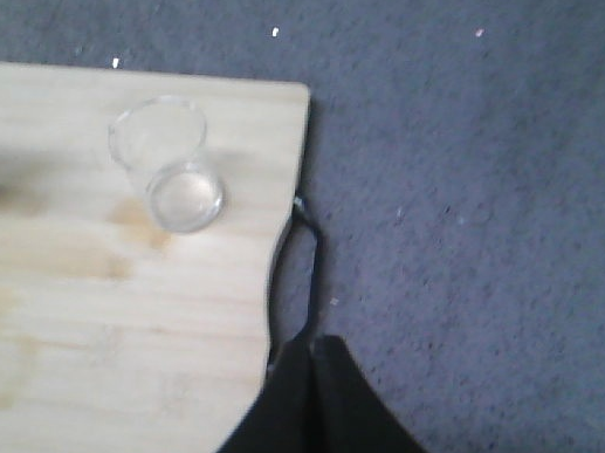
Q: Tell me the distance from the viewpoint to the surface at (478, 49). (Unit: m)
A: It's roughly 0.425 m from the lens.
Q: Estimate depth: the surface at (36, 144). (Unit: m)
A: I'd estimate 0.373 m.
Q: Give the depth of the surface at (205, 212) relative to the camera. (Unit: m)
A: About 0.337 m.
